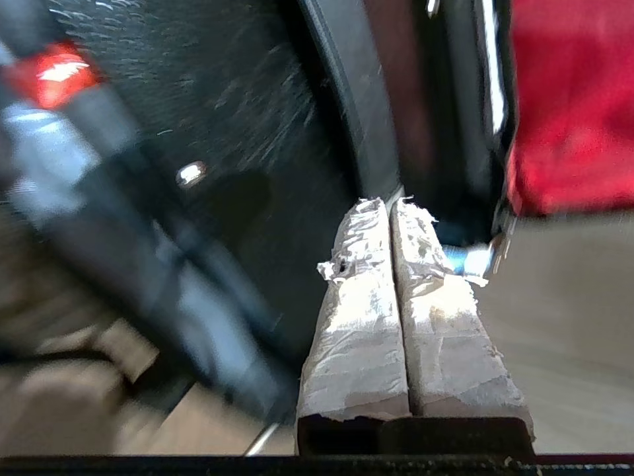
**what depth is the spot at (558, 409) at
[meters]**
0.522 m, roughly.

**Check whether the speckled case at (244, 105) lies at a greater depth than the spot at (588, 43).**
No.

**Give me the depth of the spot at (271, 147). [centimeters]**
Somewhere near 20.3 cm.

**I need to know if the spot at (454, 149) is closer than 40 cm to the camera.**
Yes.

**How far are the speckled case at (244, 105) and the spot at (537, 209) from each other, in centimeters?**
Approximately 21.7 cm.

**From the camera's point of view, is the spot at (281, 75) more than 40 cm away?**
No.

